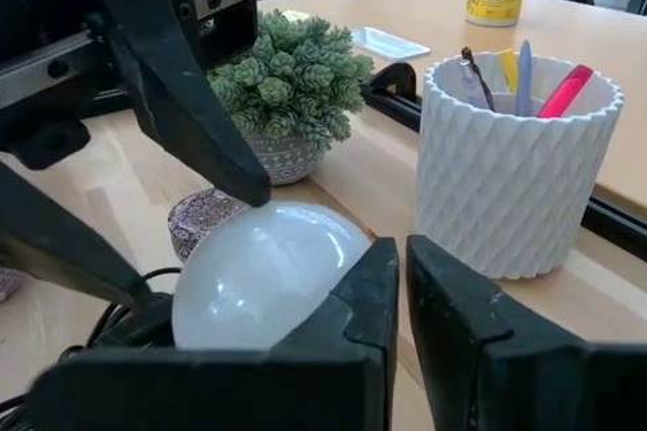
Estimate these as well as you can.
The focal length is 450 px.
Q: Which ways, and how much each, should the gripper shift so its fingertips land on the potted plant?
A: 0.066m left, 0.012m up and 0.232m forward in the gripper frame.
Q: Do we move right or left to line up with the white pen cup?
A: I'd say right.
Q: How far ahead of the fingertips is the white pen cup, measured along the gripper's pointing direction?
A: 0.128m forward.
